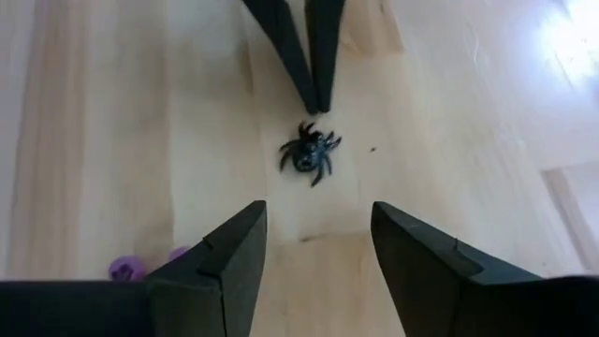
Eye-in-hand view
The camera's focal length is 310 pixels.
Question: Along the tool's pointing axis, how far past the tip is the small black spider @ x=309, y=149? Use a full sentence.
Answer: Counting only the direction the gripper points, the small black spider @ x=309, y=149 is ahead of the jaw tips by 4.8 centimeters.

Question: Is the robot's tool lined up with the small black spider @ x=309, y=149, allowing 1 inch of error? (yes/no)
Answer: yes

